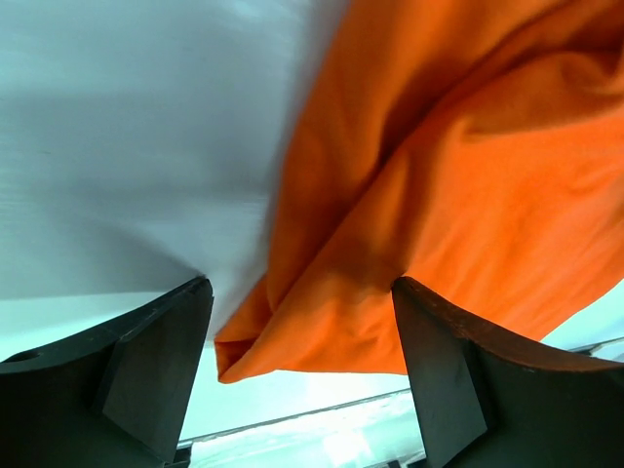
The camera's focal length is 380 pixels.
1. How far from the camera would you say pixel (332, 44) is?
Roughly 95 mm.
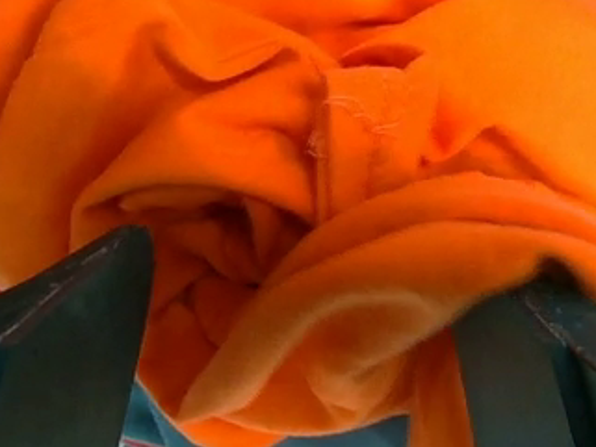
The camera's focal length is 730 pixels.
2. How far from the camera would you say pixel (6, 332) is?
Roughly 91 mm.
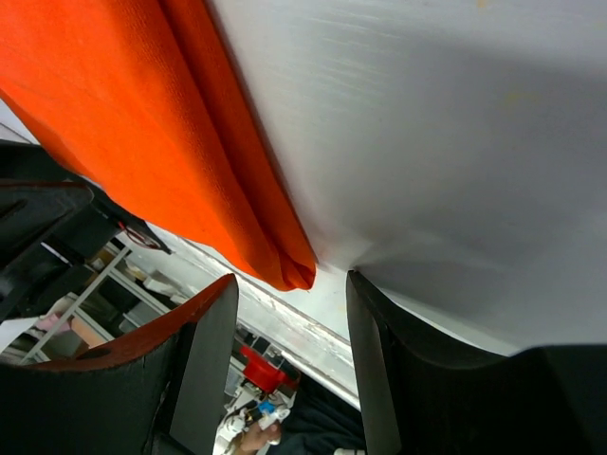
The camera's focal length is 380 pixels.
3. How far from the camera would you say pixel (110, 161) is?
Roughly 159 mm.
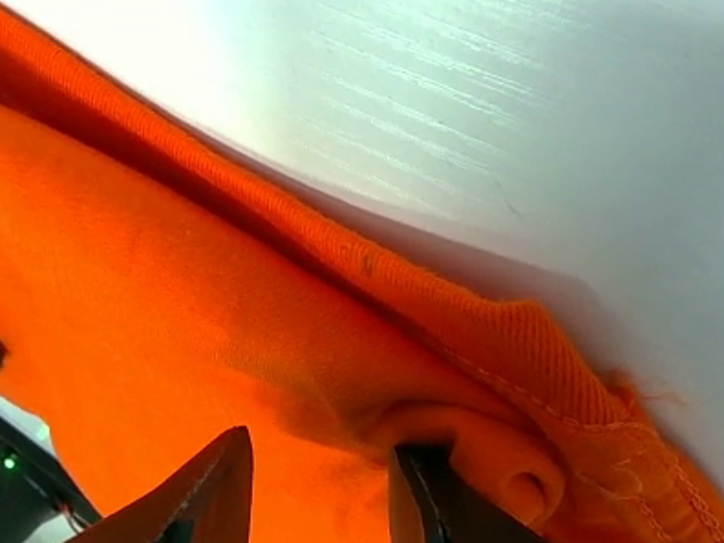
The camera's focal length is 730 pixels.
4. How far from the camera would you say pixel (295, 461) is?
Roughly 166 mm.
